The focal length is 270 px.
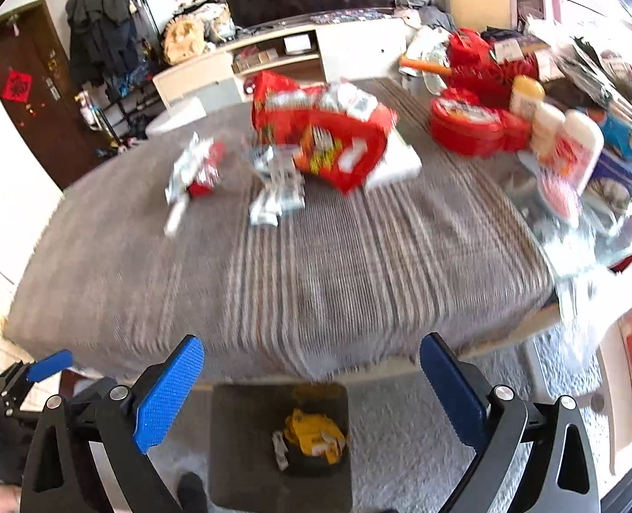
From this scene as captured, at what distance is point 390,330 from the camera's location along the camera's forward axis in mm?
192

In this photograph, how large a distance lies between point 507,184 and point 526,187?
29mm

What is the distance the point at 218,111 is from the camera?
51.2cm

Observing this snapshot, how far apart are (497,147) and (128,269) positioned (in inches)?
19.36

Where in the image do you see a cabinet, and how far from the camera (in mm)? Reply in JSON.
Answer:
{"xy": [353, 43], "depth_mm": 1099}

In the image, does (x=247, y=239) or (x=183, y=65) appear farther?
(x=183, y=65)

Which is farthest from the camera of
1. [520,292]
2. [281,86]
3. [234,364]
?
[281,86]

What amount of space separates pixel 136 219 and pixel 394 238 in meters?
0.35

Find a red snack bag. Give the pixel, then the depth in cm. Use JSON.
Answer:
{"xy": [323, 134], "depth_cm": 24.9}

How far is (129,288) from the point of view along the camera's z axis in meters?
0.25

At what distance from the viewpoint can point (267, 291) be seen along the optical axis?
0.22 metres

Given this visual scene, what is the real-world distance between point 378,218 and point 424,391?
0.42 metres

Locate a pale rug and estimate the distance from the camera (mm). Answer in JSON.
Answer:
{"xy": [419, 456], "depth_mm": 389}

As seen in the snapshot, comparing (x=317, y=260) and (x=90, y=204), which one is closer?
(x=317, y=260)

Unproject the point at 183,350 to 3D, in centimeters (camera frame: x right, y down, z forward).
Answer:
(-5.2, 3.7, 9.1)

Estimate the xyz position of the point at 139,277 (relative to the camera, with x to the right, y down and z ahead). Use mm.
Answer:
(-202, 23, 258)

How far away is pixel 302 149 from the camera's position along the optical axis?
0.816 feet

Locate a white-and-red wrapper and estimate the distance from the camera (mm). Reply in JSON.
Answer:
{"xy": [197, 169], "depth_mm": 297}

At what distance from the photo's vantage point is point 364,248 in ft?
0.74

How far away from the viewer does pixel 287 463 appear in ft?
1.36

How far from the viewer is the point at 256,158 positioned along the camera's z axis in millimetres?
244
